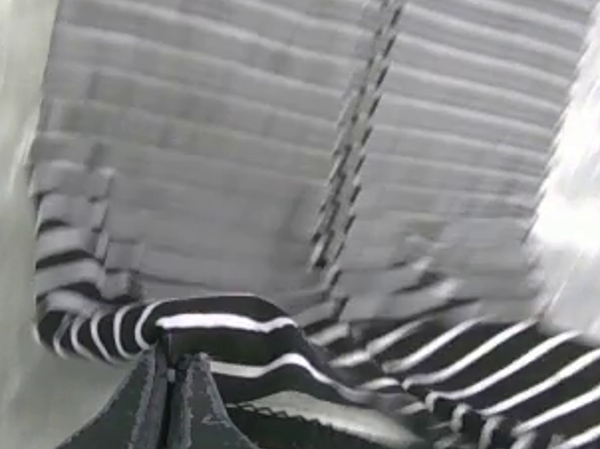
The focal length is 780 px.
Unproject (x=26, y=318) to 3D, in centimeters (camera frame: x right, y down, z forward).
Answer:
(-7.9, 2.7, 21.7)

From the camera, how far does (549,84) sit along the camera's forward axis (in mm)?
316

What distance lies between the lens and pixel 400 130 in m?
0.279

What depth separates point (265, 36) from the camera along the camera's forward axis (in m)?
0.241

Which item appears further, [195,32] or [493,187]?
[493,187]

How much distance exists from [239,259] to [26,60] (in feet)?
0.295

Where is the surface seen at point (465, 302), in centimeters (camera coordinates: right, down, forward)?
(6.2, 3.0, 30.4)

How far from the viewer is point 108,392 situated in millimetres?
236

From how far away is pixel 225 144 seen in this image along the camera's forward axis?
0.241 m

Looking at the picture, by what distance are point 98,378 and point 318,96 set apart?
114mm

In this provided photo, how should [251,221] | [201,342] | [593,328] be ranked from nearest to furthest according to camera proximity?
[201,342], [251,221], [593,328]

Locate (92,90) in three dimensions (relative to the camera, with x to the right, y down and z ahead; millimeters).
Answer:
(-58, -37, 215)

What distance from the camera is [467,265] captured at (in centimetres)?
30.7

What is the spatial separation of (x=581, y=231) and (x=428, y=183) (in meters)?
0.092

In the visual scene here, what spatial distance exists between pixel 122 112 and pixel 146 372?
0.372ft

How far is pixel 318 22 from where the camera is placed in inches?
9.92

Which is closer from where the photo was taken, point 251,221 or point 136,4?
point 136,4

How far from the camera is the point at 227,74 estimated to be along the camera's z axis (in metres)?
0.237

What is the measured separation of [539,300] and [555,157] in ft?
0.196

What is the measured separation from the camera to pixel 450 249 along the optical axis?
0.989 feet

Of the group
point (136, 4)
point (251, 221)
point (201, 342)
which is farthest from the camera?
point (251, 221)

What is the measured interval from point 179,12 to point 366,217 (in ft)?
0.319

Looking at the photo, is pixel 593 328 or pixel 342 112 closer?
pixel 342 112
